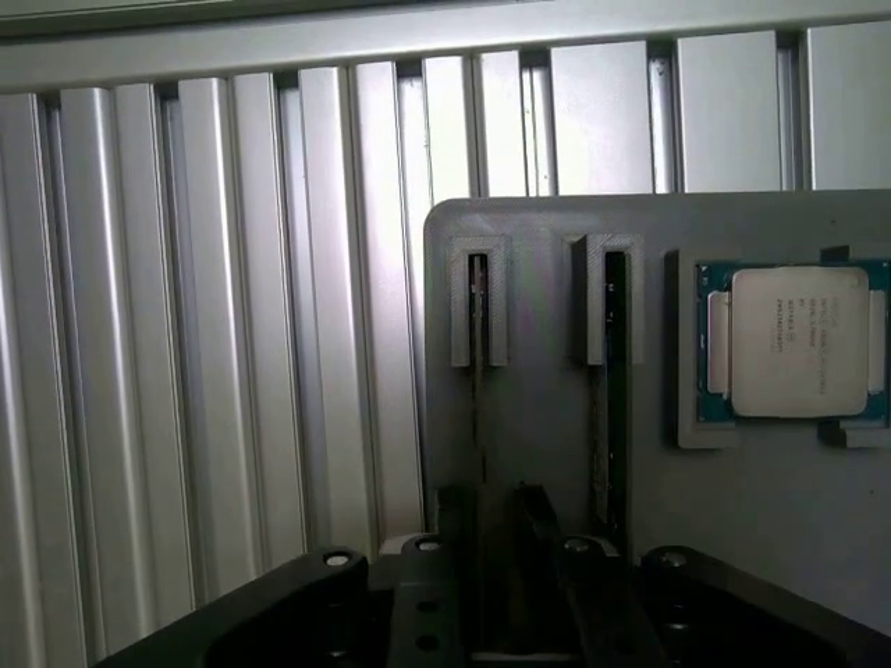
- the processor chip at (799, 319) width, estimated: 3.8 centimetres
